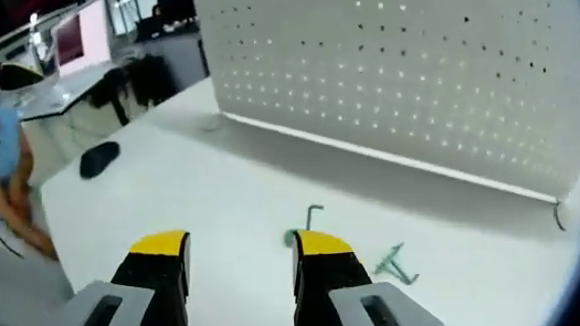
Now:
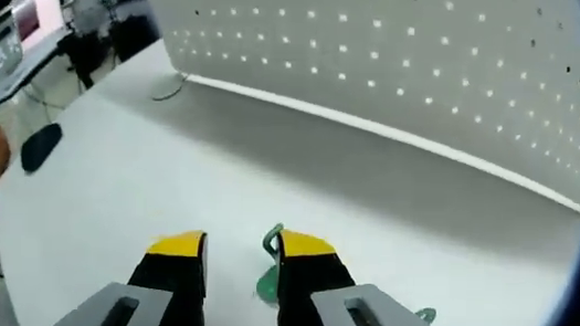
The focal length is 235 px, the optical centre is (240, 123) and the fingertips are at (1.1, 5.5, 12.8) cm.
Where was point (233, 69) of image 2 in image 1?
[267, 112]
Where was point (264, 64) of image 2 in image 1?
[291, 111]
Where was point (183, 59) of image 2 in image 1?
[229, 102]
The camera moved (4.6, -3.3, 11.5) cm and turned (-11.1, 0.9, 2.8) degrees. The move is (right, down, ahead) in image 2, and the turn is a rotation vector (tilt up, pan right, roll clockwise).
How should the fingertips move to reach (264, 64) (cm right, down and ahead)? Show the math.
Match in image 1: (291, 111)
Lens distortion: small
With the camera's turn undone = (291, 111) rotated by (11.1, -0.9, -2.8) degrees = (287, 62)
Disparity in x = 287 - 264 = 23 px
Pixels from centre = 287 - 240 = 47 px
Depth = (focal length * move right - pixels from centre * move ahead) / disparity = (235 * 4.6 - 47 * 11.5) / 23 = (1081 - 540.5) / 23 = 540.5 / 23 = 23.5 cm
Right of the camera = (x - centre x) * depth / focal length = (264 - 240) * 23.5 / 235 = 2.4 cm
Down from the camera = (y - centre y) * depth / focal length = (64 - 123) * 23.5 / 235 = -5.9 cm
Offset = (right, down, depth) - fingertips = (2.4, -5.9, 23.5) - (1.1, 5.5, 12.8) = (1.3, -11.4, 10.7) cm
Between the fingers? no
